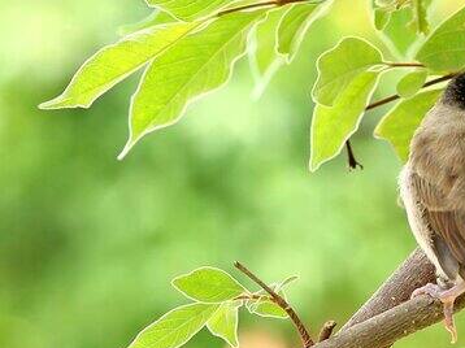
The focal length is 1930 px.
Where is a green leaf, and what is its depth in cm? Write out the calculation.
Pixel: (117, 64)
Edges: (42, 108), (195, 24)
Span in pixels = √((195 - 42)² + (108 - 24)²) = 175 px
True span ≈ 7.7 cm
Depth = focal length · true span / span in pixels = 1930 · 7.7 / 175 = 84.9 cm
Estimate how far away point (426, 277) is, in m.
0.85
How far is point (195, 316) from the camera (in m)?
0.84
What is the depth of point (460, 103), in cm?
93.5
